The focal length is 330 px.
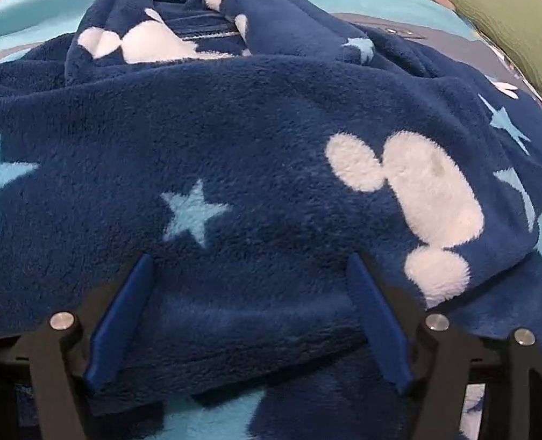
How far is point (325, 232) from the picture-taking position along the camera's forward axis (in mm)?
118

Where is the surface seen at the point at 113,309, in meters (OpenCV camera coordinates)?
(-0.041, 0.025, 0.079)

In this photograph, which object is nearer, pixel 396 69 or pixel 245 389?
pixel 245 389

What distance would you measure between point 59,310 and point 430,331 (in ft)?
0.36

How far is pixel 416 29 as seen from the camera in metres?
0.36

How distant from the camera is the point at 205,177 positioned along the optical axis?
0.12 m

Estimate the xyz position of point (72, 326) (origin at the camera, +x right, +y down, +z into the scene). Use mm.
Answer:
(-48, 29, 69)

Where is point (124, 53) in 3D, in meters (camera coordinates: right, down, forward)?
(-0.076, -0.084, 0.143)

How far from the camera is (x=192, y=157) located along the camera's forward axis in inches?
4.82

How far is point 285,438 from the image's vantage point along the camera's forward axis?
85 mm

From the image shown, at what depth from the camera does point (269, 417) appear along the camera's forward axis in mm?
89

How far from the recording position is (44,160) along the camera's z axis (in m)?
0.11

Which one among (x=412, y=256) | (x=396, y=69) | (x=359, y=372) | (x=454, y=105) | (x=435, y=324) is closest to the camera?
(x=435, y=324)

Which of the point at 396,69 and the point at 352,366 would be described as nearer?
the point at 352,366

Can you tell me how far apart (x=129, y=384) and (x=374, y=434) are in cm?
7.7

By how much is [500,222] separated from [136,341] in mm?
178

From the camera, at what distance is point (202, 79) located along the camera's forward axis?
0.13 meters

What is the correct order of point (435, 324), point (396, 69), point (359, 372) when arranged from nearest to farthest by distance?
1. point (435, 324)
2. point (359, 372)
3. point (396, 69)

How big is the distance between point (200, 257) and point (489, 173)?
6.40 inches

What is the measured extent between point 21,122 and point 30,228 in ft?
0.18

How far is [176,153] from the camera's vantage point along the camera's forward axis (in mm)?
122

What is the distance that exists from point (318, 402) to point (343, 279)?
44 millimetres
